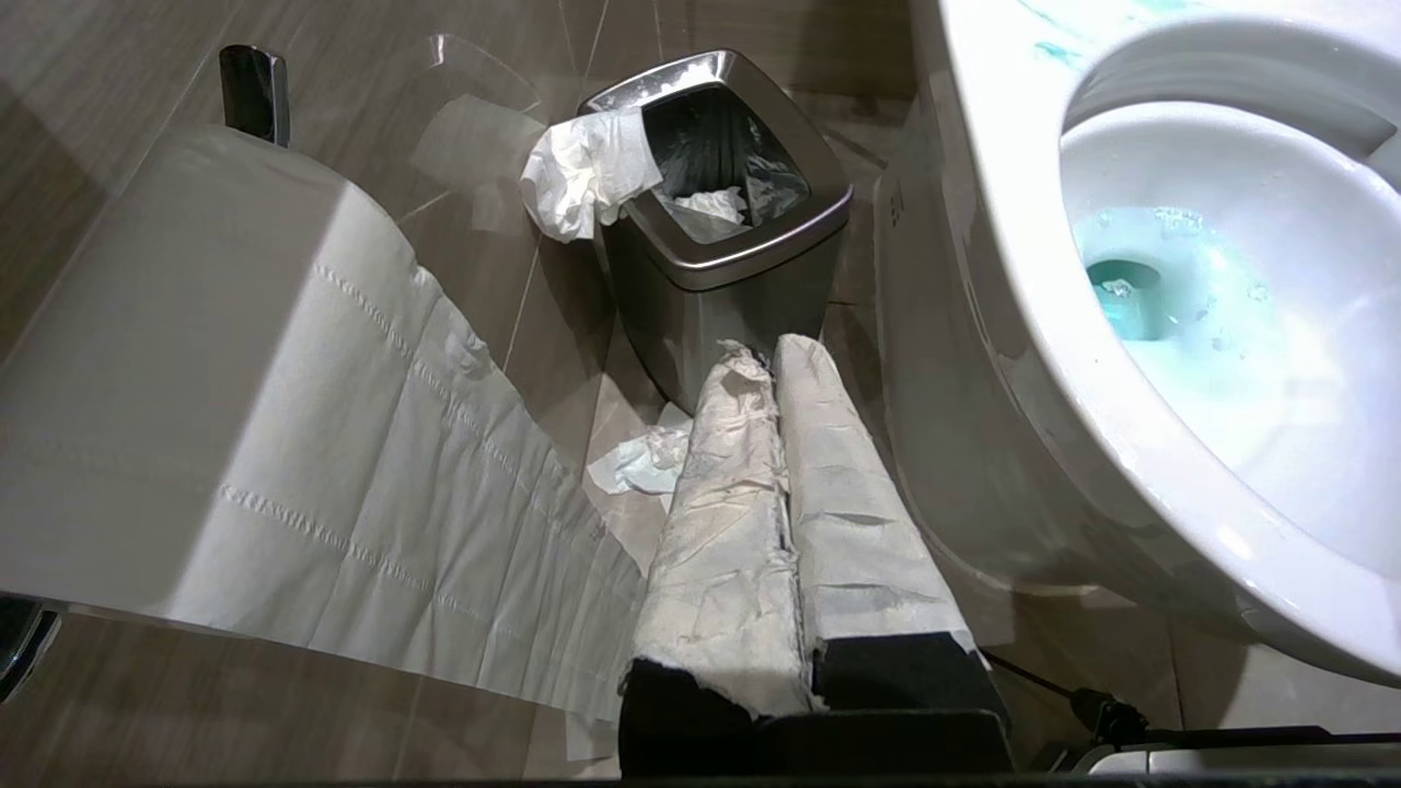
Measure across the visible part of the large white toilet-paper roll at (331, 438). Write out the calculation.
Actual size ≈ 10.6 cm
Opposite edges: (285, 642), (384, 208)
Apparent size = √((384 - 285)² + (642 - 208)²) = 445 px
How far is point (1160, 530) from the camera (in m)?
0.335
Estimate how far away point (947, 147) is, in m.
0.472
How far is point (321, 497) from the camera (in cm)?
16.5
